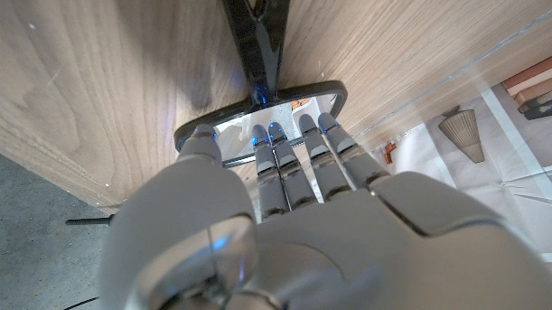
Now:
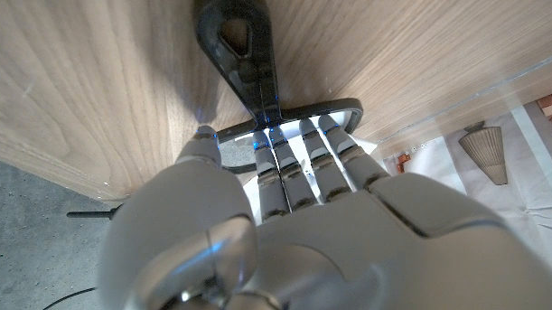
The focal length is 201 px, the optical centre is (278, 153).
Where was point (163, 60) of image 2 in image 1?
[180, 43]
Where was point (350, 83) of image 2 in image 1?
[340, 66]
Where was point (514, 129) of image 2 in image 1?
[485, 110]
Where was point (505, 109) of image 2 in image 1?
[475, 92]
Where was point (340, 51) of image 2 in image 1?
[331, 33]
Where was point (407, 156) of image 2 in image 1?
[393, 145]
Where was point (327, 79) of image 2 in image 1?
[320, 63]
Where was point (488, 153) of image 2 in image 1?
[465, 134]
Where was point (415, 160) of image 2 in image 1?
[400, 148]
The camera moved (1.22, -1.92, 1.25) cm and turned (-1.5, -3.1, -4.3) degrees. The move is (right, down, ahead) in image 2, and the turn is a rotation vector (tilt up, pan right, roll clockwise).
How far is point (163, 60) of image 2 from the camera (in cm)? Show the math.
Same point in image 1: (180, 43)
Lens distortion: small, but non-square pixels can throw off triangulation
Depth by eye ≈ 9.5 cm
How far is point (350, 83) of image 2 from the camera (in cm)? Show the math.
Same point in image 1: (340, 66)
Lens distortion: small, but non-square pixels can throw off triangulation
Depth by eye ≈ 15.8 cm
